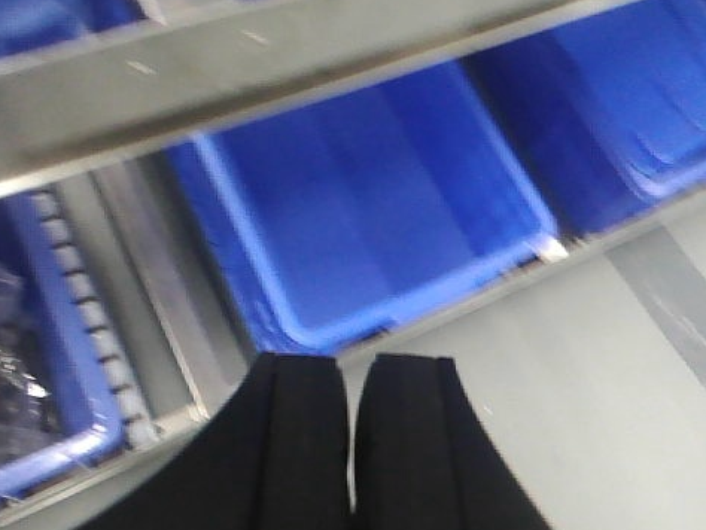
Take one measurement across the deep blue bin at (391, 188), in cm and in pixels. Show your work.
Actual size ~ 35.7 cm
Endpoints: (223, 267), (501, 138)
Size in the image = sqrt((501 - 223)**2 + (267 - 138)**2) = 306 px
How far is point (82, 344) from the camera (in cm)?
68.5
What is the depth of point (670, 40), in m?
0.85
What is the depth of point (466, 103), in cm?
88.3
